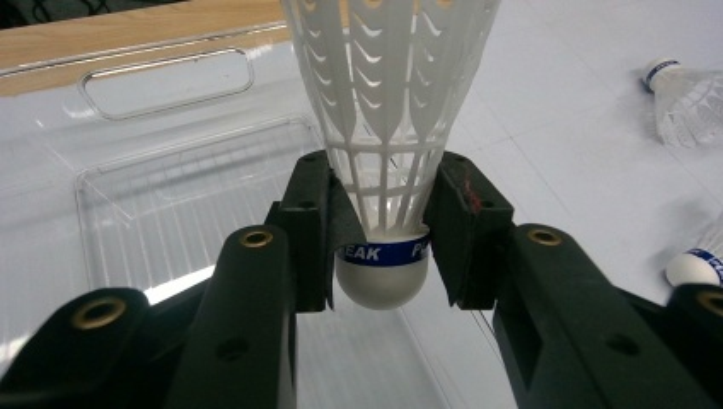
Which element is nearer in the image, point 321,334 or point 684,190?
point 321,334

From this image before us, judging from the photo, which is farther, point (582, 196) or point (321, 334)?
point (582, 196)

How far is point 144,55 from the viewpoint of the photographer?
0.922 feet

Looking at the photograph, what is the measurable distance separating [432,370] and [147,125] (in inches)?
9.37

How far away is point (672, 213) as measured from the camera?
10.56 inches

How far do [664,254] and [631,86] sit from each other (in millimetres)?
164

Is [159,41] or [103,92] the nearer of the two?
[103,92]

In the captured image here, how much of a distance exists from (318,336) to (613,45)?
379mm

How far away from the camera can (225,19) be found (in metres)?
0.33

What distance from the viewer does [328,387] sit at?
189mm

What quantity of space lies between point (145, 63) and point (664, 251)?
39.0cm

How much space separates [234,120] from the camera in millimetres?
260

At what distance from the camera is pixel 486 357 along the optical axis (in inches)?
8.08

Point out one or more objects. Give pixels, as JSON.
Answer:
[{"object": "shuttlecock", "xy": [387, 128]}, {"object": "clear tray", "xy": [171, 196]}]

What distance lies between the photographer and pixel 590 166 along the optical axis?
0.28 metres

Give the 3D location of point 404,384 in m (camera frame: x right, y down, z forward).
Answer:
(0.022, 0.094, 0.194)

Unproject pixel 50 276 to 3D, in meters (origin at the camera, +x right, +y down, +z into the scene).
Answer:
(-0.168, 0.039, 0.197)

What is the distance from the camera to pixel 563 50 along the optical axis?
34.0cm
